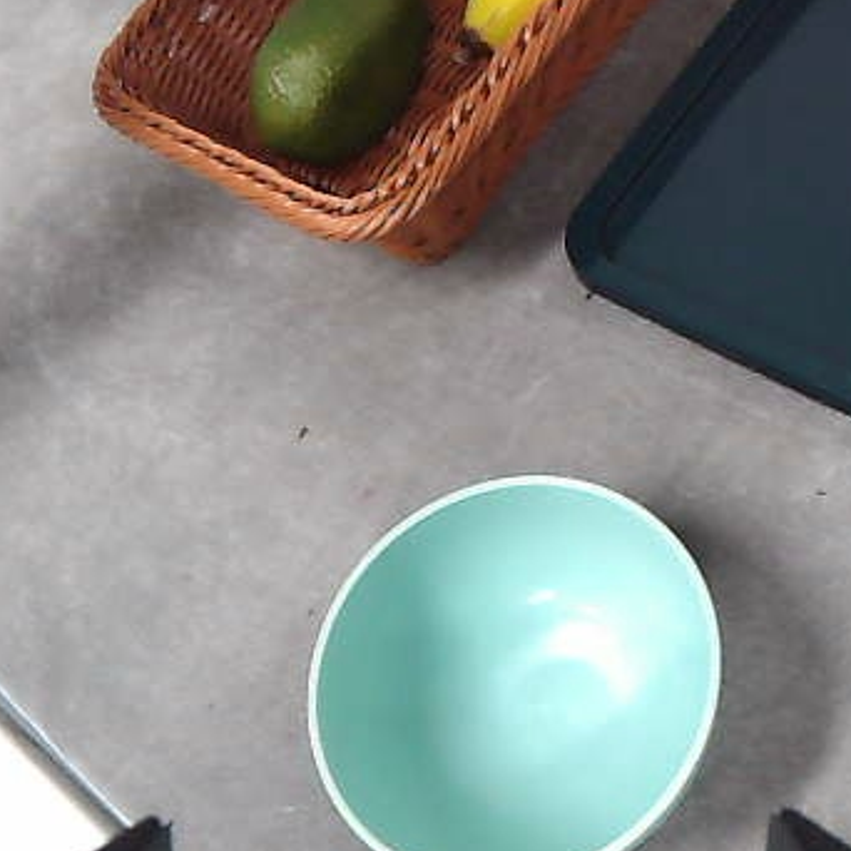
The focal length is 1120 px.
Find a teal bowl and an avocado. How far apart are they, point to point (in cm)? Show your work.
Teal bowl: at (516, 678), depth ≈ 36.8 cm
Avocado: at (337, 63), depth ≈ 43.5 cm
Offset across the image ≈ 24.2 cm
Depth offset = 43.5 − 36.8 = 6.7 cm
Straight-line distance = √(offset across the image² + depth offset²) = √(24.2² + 6.7²) = 25.1 cm
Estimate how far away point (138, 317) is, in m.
0.498
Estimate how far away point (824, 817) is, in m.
0.319
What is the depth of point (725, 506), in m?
0.366
